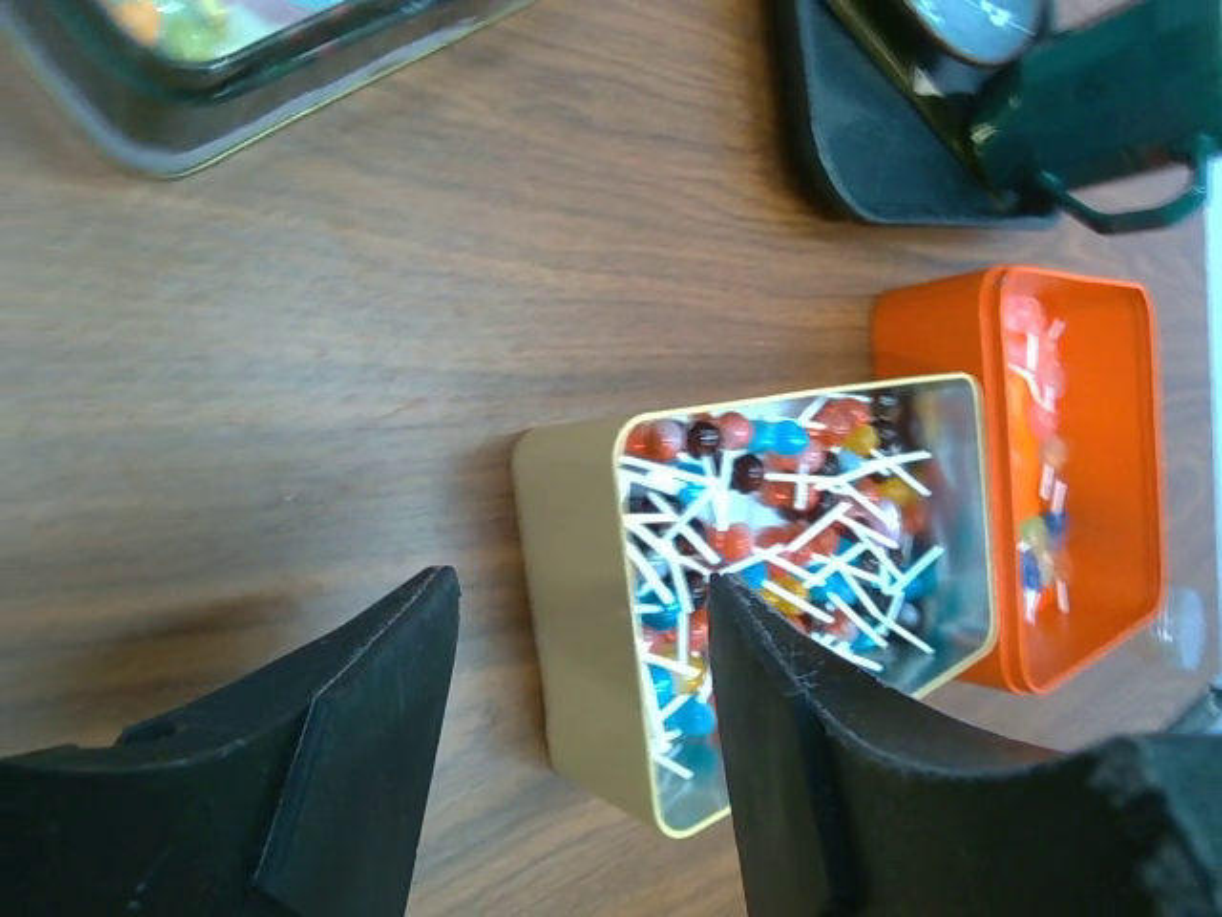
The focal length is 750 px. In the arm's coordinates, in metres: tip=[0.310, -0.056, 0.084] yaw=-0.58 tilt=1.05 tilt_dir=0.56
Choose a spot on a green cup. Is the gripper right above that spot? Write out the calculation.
Green cup: pixel (1117, 96)
Where the gripper would land: (432, 564)
Error right in the picture ≈ 0.296 m
Error up in the picture ≈ 0.207 m
Picture right, in the arm's axes = (cos(yaw), sin(yaw)) = (cos(-0.58), sin(-0.58)) = (0.836, -0.548)
Picture up, in the arm's axes = (-sin(yaw), cos(yaw)) = (0.548, 0.836)
Move = error right × picture right + error up × picture up = 0.296 × (0.836, -0.548) + 0.207 × (0.548, 0.836) = (0.361, 0.011) m
New position = tip + move = (0.310, -0.056) + (0.361, 0.011) = (0.671, -0.045) m
Distance to move = √(0.361² + 0.011²) = 0.361 m
Lined up (within 0.02 m)? 0.361 ≥ 0.02, so no
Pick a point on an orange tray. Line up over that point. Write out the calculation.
Orange tray: pixel (940, 325)
Where the gripper would land: (432, 564)
Error right in the picture ≈ 0.212 m
Error up in the picture ≈ 0.095 m
Picture right, in the arm's axes = (cos(yaw), sin(yaw)) = (cos(-0.58), sin(-0.58)) = (0.836, -0.548)
Picture up, in the arm's axes = (-sin(yaw), cos(yaw)) = (0.548, 0.836)
Move = error right × picture right + error up × picture up = 0.212 × (0.836, -0.548) + 0.095 × (0.548, 0.836) = (0.229, -0.037) m
New position = tip + move = (0.310, -0.056) + (0.229, -0.037) = (0.539, -0.093) m
Distance to move = √(0.229² + (-0.037)²) = 0.232 m
Lined up before the move (within 0.02 m)? 0.232 ≥ 0.02, so no
